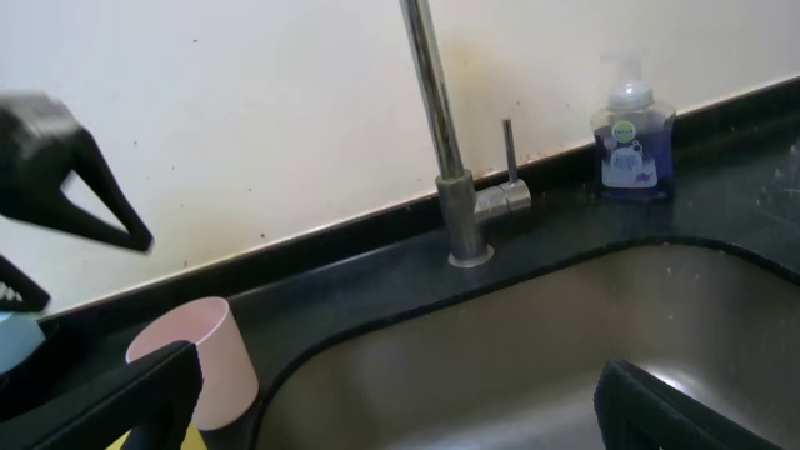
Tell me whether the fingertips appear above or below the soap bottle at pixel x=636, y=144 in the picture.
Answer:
In the picture, the fingertips are below the soap bottle at pixel x=636, y=144.
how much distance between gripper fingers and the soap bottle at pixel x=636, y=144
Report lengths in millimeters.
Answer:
The gap is 412 millimeters.
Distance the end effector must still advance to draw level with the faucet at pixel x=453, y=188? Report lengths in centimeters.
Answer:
Roughly 28.1 centimeters.
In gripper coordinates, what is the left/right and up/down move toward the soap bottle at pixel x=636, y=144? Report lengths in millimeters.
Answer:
It's 234 millimeters right and 43 millimeters down in the gripper's frame.
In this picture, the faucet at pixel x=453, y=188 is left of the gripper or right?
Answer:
Going by the photo, right.
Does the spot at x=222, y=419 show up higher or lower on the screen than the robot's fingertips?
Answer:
In the shot, the spot at x=222, y=419 appears lower than the robot's fingertips.
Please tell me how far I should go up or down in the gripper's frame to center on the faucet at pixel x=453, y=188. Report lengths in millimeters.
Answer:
The up/down move of the end effector in its own frame that lines it up with the faucet at pixel x=453, y=188 is 69 millimeters down.
